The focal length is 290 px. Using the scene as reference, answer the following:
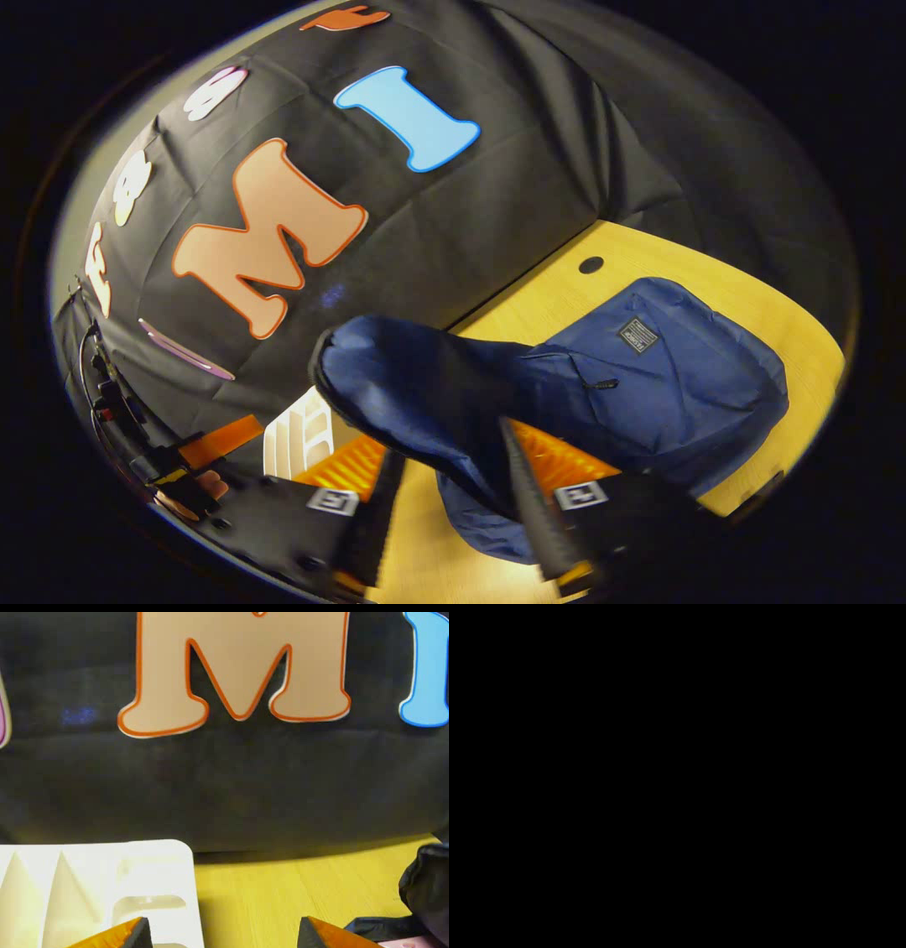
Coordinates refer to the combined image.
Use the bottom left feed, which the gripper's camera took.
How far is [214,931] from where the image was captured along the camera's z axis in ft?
1.397

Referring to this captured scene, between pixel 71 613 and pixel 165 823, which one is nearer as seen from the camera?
pixel 71 613

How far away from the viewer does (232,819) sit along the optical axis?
46.2 cm

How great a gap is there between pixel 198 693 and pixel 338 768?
24.7 centimetres

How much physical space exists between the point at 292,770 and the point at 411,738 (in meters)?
0.221

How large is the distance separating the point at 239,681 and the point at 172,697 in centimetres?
8.8

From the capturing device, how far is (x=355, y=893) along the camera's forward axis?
49.8 cm

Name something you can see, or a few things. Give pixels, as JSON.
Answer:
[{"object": "white bookshelf", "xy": [77, 912]}, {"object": "table", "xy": [255, 893]}]

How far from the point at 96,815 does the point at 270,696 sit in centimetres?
33.0

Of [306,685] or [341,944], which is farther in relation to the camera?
[306,685]

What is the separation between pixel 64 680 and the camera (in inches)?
12.26

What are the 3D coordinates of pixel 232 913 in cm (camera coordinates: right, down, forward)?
(1.3, 27.0, 46.7)

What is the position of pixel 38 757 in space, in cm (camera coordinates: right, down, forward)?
(-26.9, -4.2, 35.8)

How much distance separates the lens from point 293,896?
50.6 cm

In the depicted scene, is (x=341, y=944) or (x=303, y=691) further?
(x=303, y=691)

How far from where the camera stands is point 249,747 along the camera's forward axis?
0.400 metres

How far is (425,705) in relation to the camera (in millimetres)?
379

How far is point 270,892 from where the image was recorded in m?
0.518
